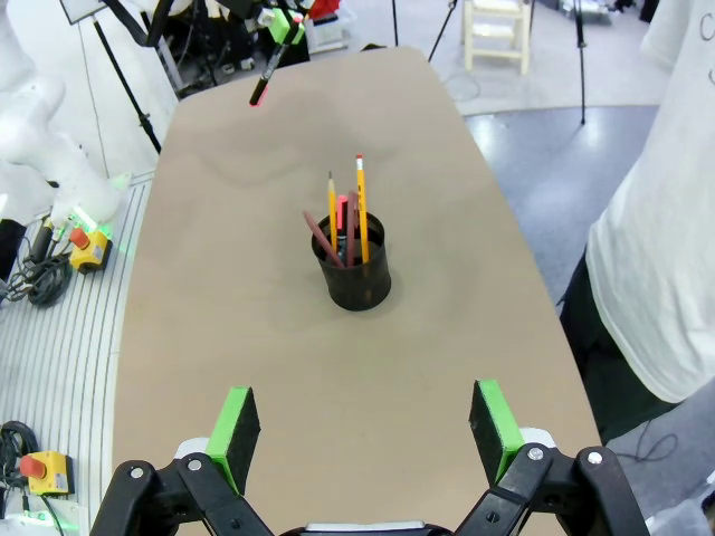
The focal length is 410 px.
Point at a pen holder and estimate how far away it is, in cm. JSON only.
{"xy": [359, 287], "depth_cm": 46.7}
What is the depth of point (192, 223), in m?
0.63
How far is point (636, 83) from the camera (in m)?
2.20
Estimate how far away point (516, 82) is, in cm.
226.3
